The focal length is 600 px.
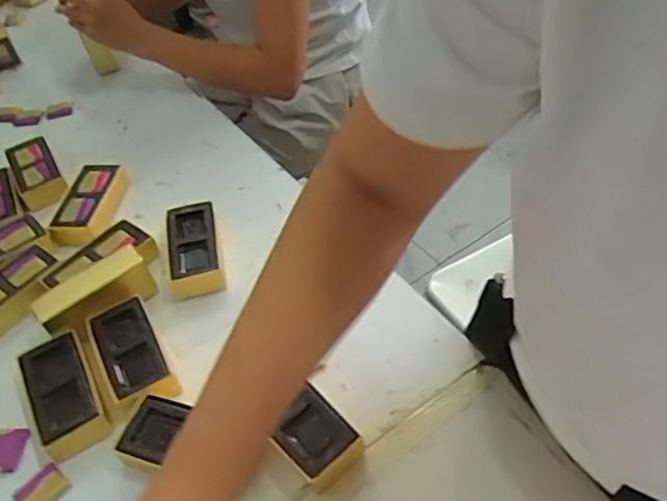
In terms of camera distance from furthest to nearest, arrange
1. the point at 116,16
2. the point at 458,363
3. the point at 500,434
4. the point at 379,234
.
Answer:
the point at 116,16
the point at 458,363
the point at 500,434
the point at 379,234

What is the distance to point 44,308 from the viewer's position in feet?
1.904

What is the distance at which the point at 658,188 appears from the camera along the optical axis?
22.6 centimetres

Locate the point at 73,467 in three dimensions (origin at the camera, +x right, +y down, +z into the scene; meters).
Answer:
(-0.230, 0.192, 0.529)

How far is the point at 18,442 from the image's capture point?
546 millimetres

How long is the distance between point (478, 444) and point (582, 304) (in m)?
0.249

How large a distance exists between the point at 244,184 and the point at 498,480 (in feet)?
1.484

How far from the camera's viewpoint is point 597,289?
0.282m

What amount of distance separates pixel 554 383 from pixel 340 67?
84.4cm

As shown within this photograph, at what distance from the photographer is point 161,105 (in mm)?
928

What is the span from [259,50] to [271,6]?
7.6cm

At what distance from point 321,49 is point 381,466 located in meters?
0.773

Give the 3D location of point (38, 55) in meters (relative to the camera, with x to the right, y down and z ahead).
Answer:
(-0.525, -0.347, 1.067)

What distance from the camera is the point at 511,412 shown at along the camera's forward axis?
0.516 meters

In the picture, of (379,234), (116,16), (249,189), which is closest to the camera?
(379,234)

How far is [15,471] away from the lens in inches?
20.75

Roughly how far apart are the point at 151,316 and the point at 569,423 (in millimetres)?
426

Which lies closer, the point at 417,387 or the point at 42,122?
the point at 417,387

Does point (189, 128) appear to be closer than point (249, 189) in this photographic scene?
No

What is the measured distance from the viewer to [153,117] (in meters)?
0.899

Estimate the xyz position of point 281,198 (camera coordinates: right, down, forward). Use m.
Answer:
(-0.064, -0.064, 0.733)

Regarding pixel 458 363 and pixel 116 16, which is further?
pixel 116 16

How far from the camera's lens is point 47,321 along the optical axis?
1.894 ft
